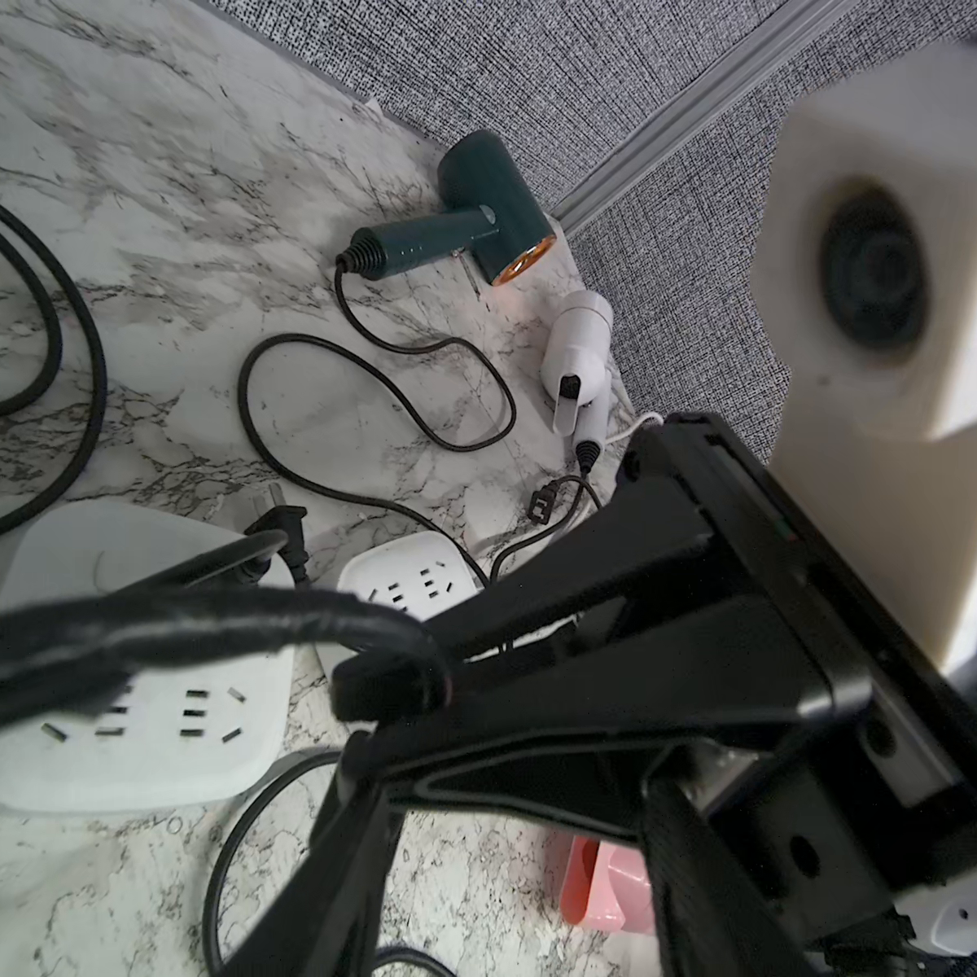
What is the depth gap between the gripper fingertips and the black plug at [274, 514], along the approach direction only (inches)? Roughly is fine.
Around 6 inches forward.
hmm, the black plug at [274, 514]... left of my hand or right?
Left for the black plug at [274, 514].
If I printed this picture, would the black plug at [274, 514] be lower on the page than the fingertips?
No.
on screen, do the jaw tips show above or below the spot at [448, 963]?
In the 2D image, the jaw tips are above the spot at [448, 963].
